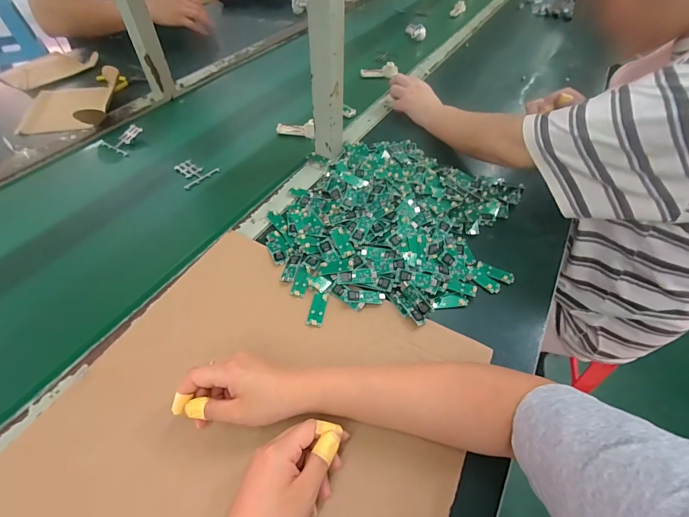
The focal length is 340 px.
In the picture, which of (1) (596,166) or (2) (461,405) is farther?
(1) (596,166)

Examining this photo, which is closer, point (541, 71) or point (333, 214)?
point (333, 214)

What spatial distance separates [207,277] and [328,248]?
0.550 feet

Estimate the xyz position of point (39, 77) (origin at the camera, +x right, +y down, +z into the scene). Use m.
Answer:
(-0.679, -0.403, 0.764)

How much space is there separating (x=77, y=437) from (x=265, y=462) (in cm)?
19.5

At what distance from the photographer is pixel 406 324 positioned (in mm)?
426

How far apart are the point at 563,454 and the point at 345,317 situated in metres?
0.25

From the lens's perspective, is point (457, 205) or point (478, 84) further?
point (478, 84)

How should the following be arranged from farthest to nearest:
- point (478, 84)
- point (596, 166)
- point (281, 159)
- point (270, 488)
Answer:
point (478, 84) > point (281, 159) > point (596, 166) > point (270, 488)

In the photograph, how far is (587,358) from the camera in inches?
26.11

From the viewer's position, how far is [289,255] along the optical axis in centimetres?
48.0

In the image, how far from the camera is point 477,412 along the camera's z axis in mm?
311

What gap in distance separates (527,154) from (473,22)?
87.4cm

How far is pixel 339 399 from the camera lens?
32.9 cm

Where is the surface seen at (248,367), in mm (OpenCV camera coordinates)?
(-90, 103, 325)

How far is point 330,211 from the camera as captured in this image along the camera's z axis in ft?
1.71

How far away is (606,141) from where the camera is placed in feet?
1.48

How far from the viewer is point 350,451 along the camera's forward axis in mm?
334

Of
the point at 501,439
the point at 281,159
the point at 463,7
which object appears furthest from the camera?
the point at 463,7

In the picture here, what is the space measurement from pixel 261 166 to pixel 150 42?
355mm

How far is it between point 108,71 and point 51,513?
81.6 cm

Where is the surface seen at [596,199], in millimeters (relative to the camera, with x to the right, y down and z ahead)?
(368, -87, 502)

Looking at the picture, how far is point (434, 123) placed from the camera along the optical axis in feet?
2.13
